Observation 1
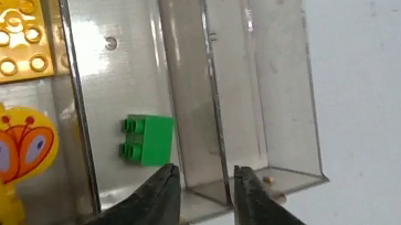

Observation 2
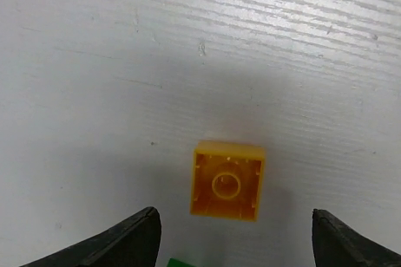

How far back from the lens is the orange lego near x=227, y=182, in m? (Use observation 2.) 0.161 m
